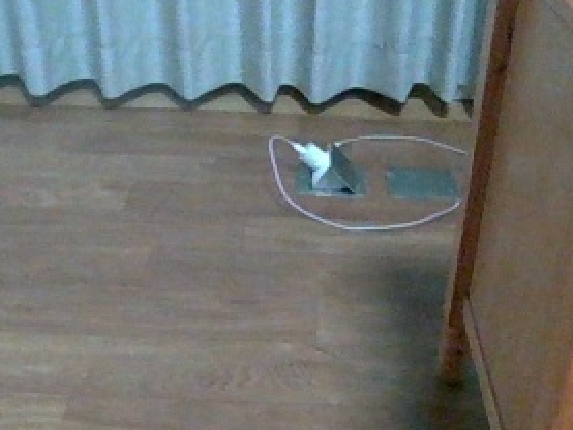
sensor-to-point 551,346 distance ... 0.51m
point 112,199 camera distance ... 1.37m
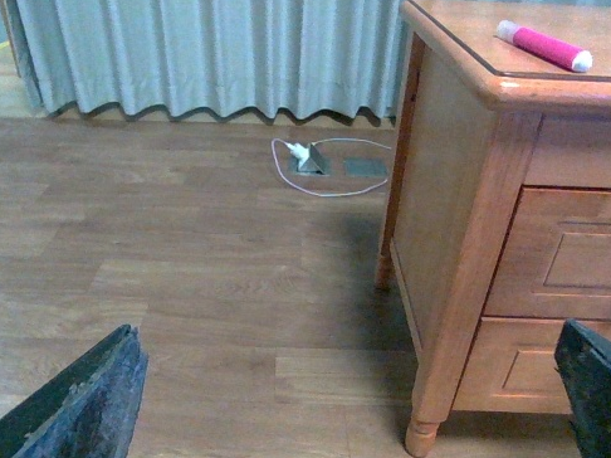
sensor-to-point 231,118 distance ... 1.72m
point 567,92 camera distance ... 0.38m
